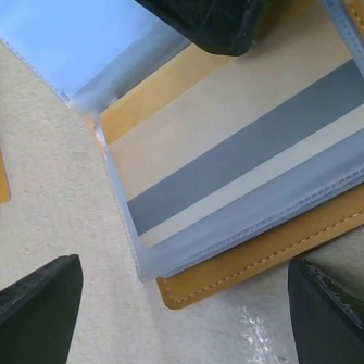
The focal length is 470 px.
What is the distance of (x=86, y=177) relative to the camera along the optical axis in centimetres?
18.9

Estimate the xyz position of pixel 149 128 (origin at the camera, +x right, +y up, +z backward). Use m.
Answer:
(-0.011, 0.018, -0.161)

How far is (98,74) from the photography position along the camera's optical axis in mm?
160

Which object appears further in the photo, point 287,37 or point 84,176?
point 84,176

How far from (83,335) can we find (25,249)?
0.150ft

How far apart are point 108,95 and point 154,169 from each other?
1.21 inches

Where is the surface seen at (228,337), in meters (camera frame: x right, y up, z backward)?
(0.017, -0.055, -0.164)

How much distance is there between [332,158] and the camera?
133 mm

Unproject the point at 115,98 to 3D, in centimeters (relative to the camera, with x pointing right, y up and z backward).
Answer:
(-2.3, 2.9, -16.6)

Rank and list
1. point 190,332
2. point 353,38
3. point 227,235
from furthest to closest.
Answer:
point 190,332 > point 227,235 > point 353,38

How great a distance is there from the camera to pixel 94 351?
19.6 cm

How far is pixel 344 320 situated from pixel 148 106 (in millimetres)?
98

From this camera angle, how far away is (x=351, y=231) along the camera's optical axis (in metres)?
0.139

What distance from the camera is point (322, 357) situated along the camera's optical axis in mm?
101

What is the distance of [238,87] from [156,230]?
0.184 ft

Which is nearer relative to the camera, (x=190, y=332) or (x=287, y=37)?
(x=287, y=37)

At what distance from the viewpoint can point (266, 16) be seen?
0.453 feet

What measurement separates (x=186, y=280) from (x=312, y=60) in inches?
3.30

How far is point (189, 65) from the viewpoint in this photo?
151mm

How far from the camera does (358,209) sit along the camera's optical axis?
5.28 inches

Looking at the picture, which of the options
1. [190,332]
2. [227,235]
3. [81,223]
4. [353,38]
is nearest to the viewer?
[353,38]

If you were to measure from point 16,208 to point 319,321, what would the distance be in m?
0.149

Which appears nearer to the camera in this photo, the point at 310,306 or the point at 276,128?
the point at 310,306
